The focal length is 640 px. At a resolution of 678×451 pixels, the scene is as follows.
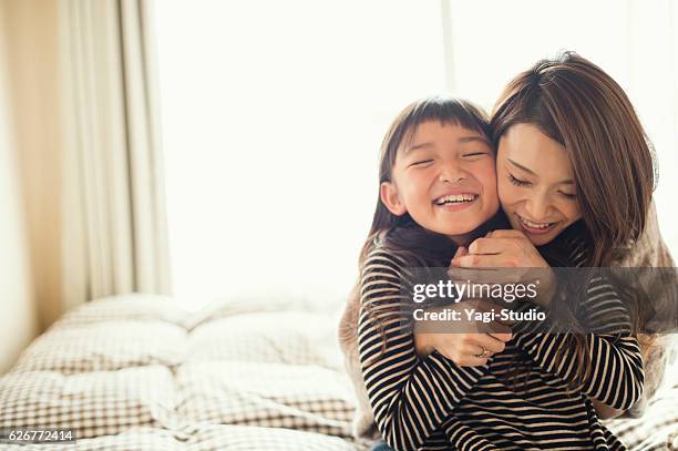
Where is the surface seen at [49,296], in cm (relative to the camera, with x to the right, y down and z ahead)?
(-106, 26, 235)

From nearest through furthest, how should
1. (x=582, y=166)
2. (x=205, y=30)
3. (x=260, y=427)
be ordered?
(x=582, y=166)
(x=260, y=427)
(x=205, y=30)

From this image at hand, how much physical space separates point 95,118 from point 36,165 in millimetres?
299

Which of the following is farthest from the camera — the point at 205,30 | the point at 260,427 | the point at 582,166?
the point at 205,30

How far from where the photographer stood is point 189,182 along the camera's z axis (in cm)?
227

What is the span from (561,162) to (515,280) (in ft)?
0.54

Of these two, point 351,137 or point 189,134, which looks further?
point 189,134

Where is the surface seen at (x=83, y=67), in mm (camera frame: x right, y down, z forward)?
(-861, -534, 2170)

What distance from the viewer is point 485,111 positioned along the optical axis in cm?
87

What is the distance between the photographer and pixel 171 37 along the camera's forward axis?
2.23 meters

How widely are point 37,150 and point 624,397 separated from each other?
208cm

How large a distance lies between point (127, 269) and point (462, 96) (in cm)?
167

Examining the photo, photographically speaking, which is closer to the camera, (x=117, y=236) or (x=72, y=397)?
(x=72, y=397)

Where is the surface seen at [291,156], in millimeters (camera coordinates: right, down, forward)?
(-153, -223, 2090)

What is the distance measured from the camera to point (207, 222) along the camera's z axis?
226cm

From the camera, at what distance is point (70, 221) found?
2.22m

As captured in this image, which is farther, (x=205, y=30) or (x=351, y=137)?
(x=205, y=30)

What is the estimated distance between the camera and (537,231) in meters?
0.85

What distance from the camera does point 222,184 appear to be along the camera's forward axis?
2.26 meters

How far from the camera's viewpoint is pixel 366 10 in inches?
55.7

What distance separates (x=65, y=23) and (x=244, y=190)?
31.8 inches

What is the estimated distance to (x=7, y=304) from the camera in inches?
76.0

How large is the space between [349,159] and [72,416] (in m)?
0.77
